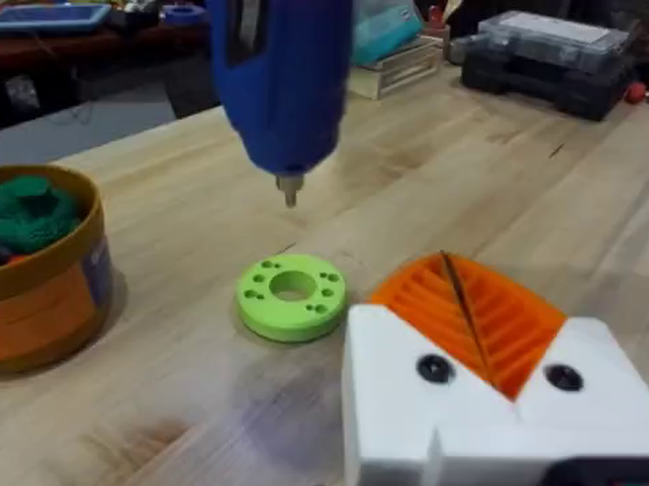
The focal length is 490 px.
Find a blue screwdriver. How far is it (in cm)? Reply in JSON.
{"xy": [281, 40], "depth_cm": 14.5}
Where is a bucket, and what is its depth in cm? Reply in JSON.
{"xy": [10, 316], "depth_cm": 30.6}
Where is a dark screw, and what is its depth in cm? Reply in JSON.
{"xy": [435, 371], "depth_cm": 14.5}
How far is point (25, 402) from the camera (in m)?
0.329
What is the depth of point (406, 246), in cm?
47.9
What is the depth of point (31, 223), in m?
0.346
